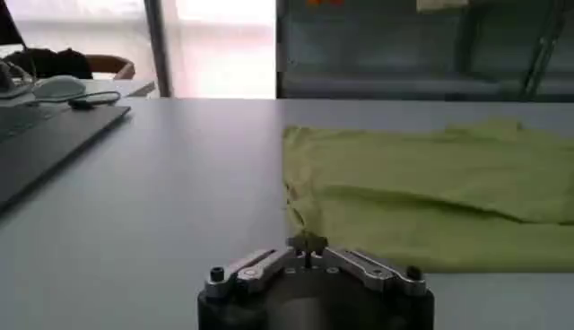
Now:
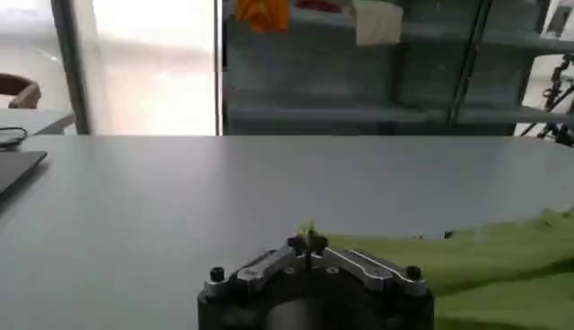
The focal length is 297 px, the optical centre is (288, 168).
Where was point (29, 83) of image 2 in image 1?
[126, 63]
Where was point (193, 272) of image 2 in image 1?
[214, 182]
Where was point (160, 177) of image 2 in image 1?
[207, 126]
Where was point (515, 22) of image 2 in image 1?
out of view
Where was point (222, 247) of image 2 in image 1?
[239, 170]
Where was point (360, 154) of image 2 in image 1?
[390, 116]
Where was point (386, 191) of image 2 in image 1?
[398, 144]
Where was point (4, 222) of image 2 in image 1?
[102, 147]
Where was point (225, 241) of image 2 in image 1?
[243, 168]
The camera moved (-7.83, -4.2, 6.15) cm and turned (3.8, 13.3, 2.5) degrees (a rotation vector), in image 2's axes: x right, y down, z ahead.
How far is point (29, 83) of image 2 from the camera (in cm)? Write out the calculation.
Same point in image 1: (126, 63)
Lens distortion: small
With the camera's turn undone = (126, 63) rotated by (-3.8, -13.3, -2.5) degrees = (22, 78)
Parallax in x = 22 - 29 = -7 px, too small to triangulate
Depth by eye ≈ 122.9 cm
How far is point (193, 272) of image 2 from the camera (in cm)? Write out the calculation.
Same point in image 1: (214, 182)
Lens distortion: small
With the camera's turn undone = (214, 182) rotated by (-3.8, -13.3, -2.5) degrees = (135, 209)
Parallax in y = 209 - 272 = -63 px
Pixels from centre = 209 - 168 = 41 px
Depth = (focal length · move down - pixels from centre · move ahead) / parallax = (297 · (-4.2) - 41 · 6.15) / (-63) = (-1247.4 - 252.15) / (-63) = -1499.55 / (-63) = 23.8 cm
